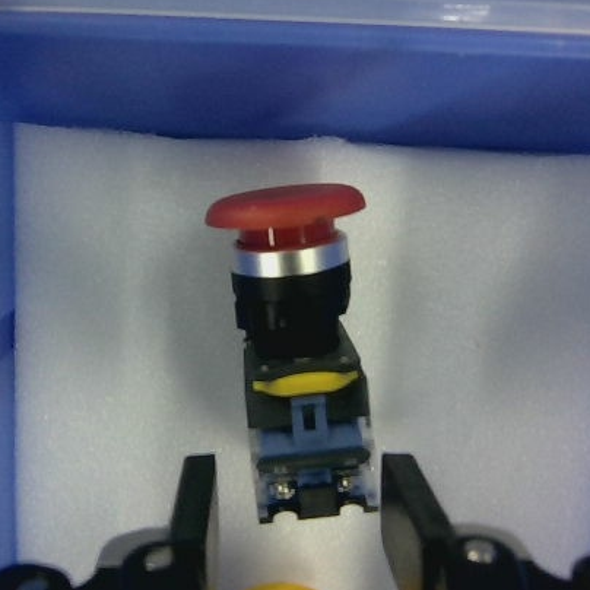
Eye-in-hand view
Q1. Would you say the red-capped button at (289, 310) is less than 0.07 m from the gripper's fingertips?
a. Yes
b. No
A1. a

